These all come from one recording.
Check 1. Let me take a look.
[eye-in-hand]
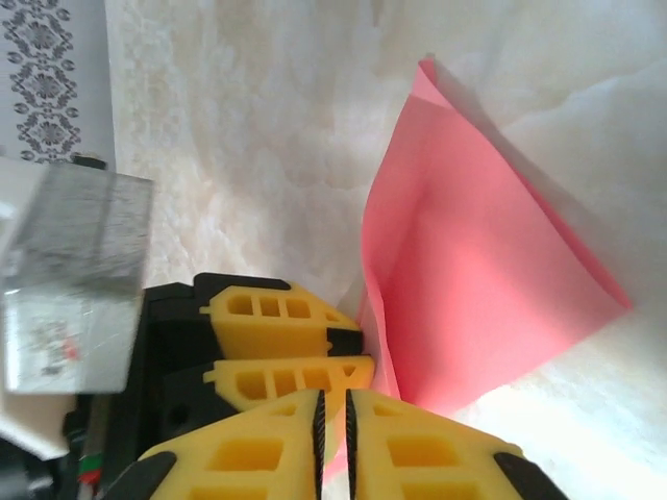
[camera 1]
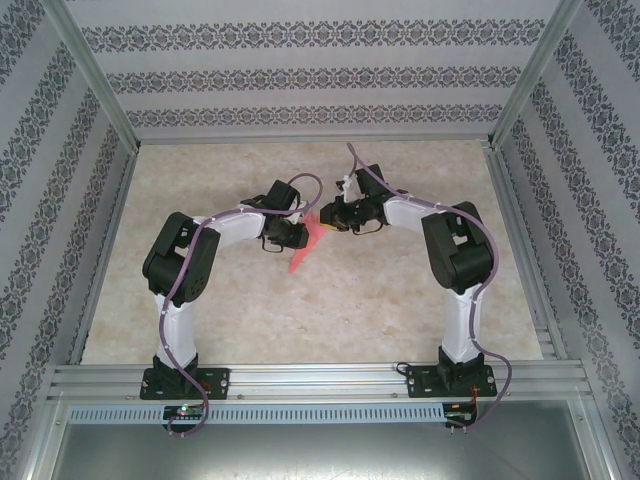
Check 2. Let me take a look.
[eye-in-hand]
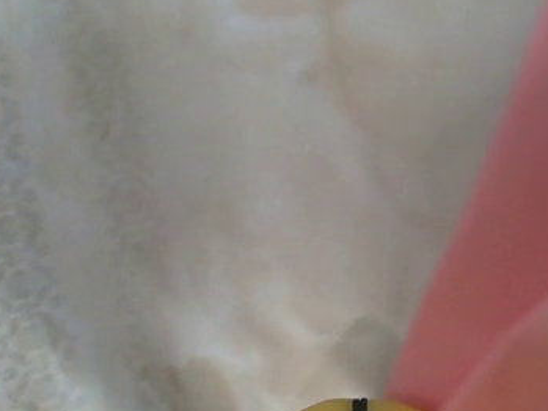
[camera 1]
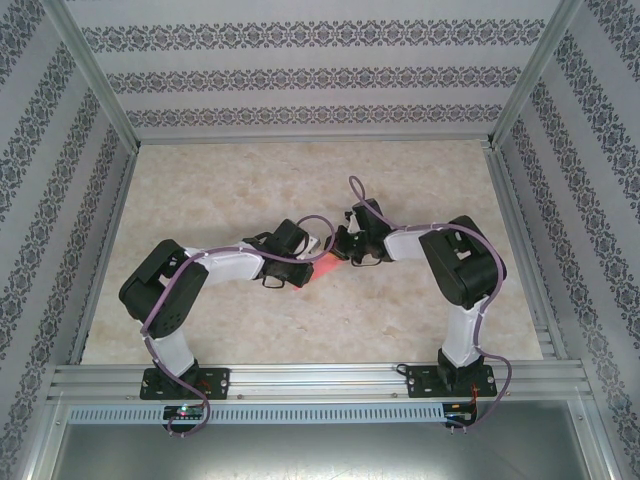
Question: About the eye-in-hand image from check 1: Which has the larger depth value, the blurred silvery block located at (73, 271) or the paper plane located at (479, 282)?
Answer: The paper plane, it's more distant.

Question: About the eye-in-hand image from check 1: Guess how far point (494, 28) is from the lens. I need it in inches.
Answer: Estimated at 4.4 in.

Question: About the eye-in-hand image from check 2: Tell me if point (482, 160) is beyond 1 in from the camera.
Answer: yes

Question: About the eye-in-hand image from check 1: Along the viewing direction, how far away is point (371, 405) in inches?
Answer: I'd say 3.2 in.

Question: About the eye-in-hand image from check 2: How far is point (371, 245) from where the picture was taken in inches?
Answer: It's roughly 3.6 in from the lens.

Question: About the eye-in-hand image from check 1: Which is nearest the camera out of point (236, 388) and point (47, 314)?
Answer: Going with point (47, 314).

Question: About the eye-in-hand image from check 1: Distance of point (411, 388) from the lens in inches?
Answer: Its depth is about 6.0 in.

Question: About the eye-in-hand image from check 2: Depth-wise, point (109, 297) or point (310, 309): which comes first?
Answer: It looks like point (310, 309) is nearer.

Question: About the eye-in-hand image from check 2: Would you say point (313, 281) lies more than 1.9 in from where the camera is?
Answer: yes

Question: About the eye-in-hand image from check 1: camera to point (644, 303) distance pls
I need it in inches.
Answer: About 3.6 in.

